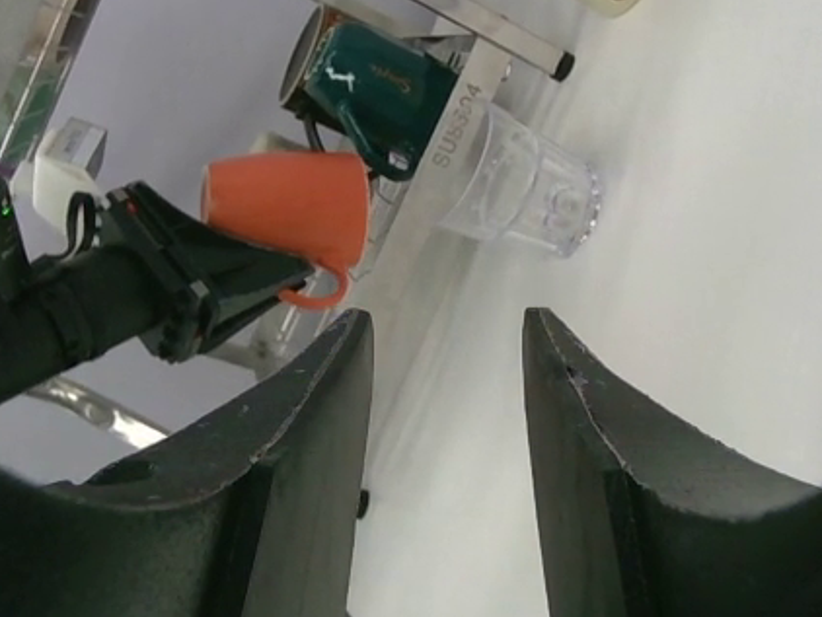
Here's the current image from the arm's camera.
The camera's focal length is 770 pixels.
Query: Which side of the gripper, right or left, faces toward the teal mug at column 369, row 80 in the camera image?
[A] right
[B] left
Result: B
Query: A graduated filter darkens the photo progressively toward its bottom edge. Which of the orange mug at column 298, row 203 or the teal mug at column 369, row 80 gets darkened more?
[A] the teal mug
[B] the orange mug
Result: B
